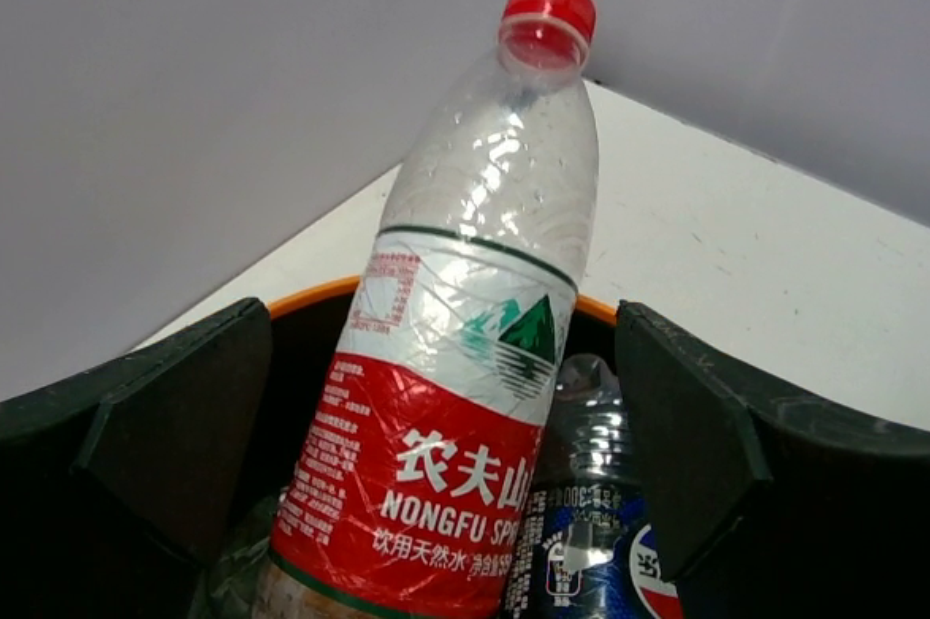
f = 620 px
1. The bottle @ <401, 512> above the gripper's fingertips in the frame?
No.
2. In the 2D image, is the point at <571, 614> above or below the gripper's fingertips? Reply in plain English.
In the 2D image, the point at <571, 614> is below the gripper's fingertips.
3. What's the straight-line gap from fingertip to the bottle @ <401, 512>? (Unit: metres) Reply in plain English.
The Euclidean distance from the gripper fingertips to the bottle @ <401, 512> is 0.046 m.
